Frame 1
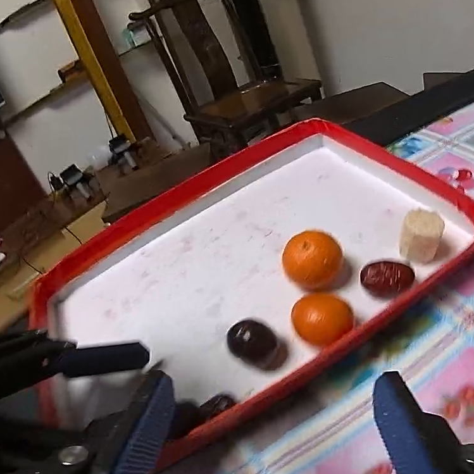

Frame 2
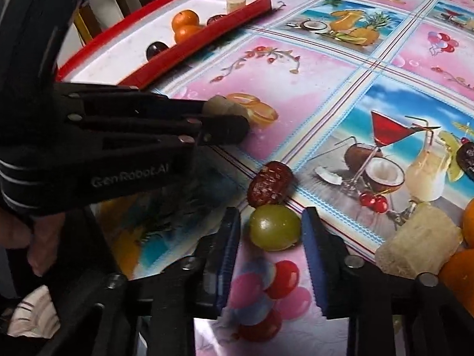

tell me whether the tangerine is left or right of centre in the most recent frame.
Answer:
Right.
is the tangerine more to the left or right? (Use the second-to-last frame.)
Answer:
Right.
